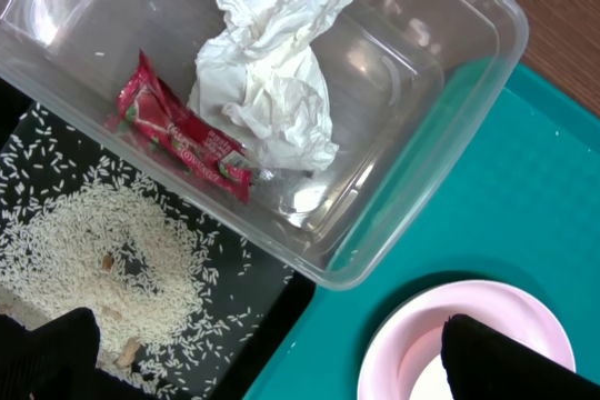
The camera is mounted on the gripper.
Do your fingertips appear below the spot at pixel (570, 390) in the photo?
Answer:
No.
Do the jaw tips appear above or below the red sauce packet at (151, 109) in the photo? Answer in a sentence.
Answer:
In the photo, the jaw tips are below the red sauce packet at (151, 109).
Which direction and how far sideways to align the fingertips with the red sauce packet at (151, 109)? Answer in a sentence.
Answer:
Measured sideways from the fingers, the position of the red sauce packet at (151, 109) is 8.6 centimetres to the left.
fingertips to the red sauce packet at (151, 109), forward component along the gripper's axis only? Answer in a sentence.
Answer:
In the pointing direction, the distance still to close between the jaws and the red sauce packet at (151, 109) is 18.8 centimetres.
